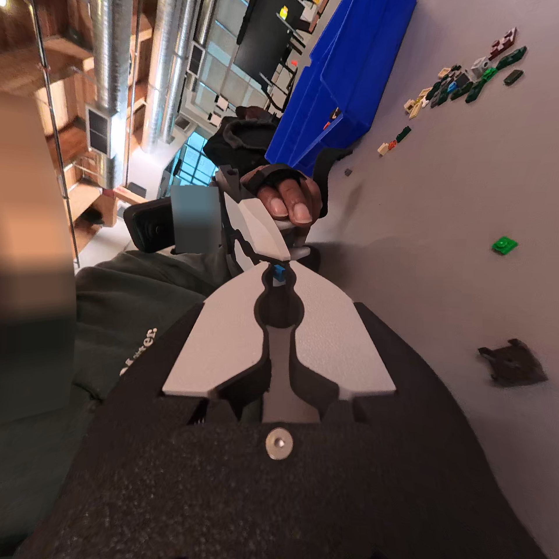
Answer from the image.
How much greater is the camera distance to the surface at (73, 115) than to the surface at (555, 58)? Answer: 350.9 centimetres.
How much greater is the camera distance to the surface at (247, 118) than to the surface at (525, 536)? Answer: 248.2 centimetres.
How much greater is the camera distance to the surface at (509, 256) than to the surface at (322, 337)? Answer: 5.2 centimetres.
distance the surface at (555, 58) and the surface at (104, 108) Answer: 469.2 centimetres.
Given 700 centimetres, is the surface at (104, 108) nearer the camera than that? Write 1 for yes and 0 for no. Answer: 1
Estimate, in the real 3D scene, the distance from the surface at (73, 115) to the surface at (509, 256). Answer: 549.4 centimetres.
